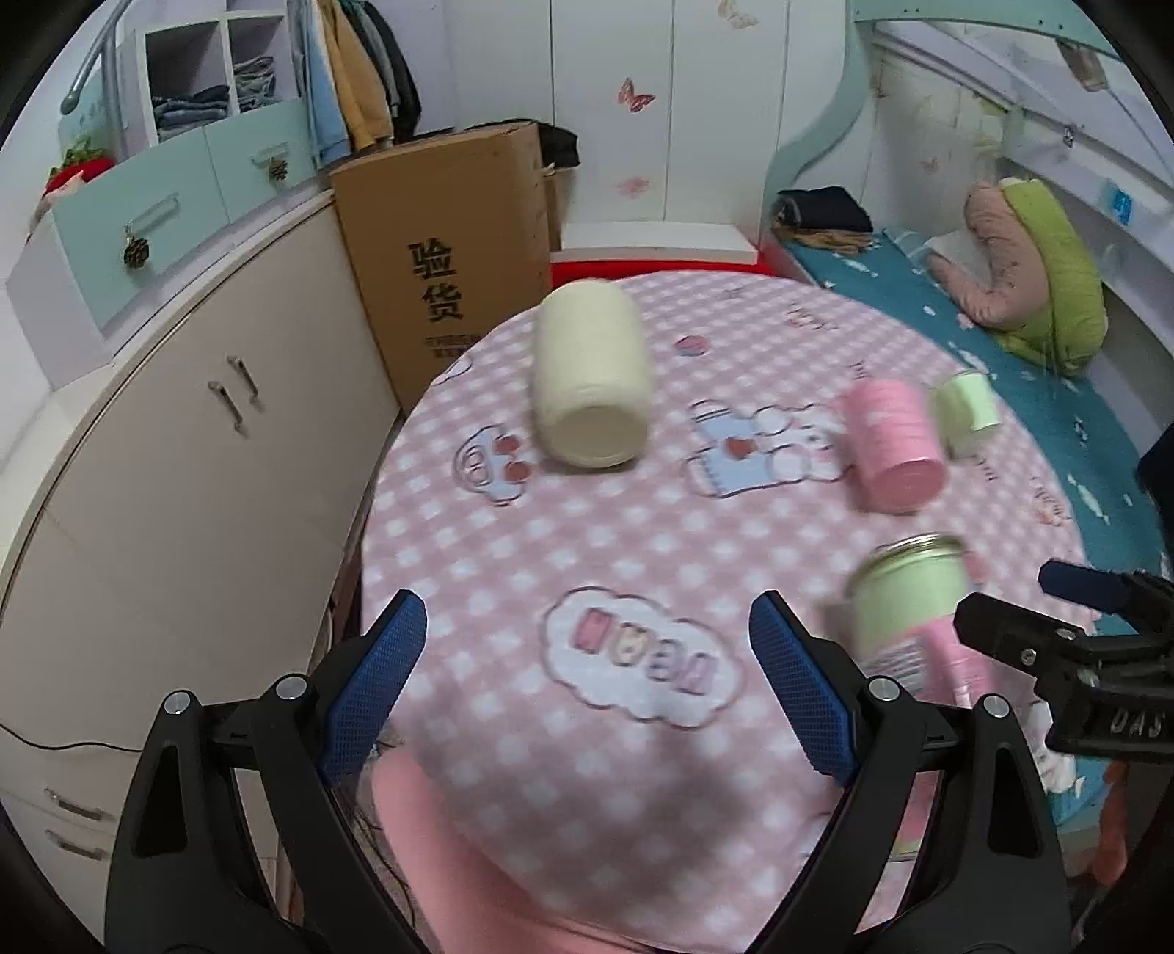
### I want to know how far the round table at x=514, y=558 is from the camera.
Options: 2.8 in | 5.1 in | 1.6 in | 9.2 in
9.2 in

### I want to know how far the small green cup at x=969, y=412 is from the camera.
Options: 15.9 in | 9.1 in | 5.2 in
9.1 in

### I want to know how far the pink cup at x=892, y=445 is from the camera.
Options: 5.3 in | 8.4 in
8.4 in

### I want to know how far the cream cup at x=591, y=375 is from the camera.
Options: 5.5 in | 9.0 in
9.0 in

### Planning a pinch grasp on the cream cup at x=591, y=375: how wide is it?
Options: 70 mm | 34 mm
70 mm

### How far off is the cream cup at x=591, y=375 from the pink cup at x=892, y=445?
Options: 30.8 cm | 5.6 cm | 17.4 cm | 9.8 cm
17.4 cm

